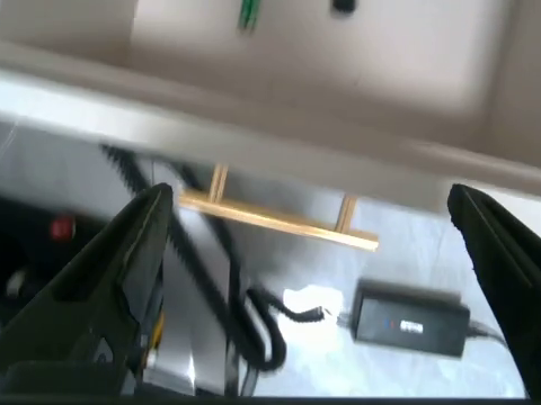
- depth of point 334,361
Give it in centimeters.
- 75.5 centimeters
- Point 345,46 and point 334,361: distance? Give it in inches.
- 25.1 inches
